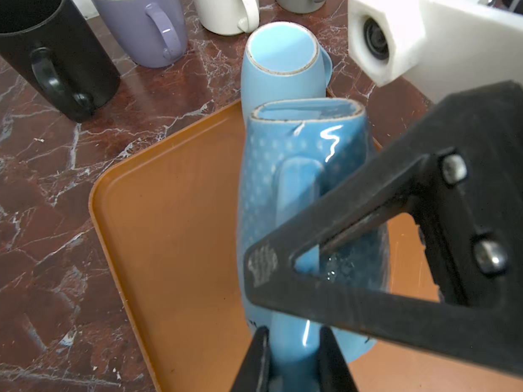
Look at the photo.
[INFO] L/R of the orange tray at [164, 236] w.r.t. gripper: left
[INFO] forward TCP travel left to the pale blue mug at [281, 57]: 17.7 centimeters
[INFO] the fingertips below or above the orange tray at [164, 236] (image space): below
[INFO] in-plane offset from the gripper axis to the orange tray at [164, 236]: left: 11.9 centimeters / down: 7.2 centimeters
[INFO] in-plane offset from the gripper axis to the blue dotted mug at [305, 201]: right: 0.4 centimeters / up: 4.4 centimeters
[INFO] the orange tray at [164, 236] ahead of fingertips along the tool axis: 15.4 centimeters
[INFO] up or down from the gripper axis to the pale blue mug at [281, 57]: up
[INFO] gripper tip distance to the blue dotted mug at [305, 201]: 4.6 centimeters
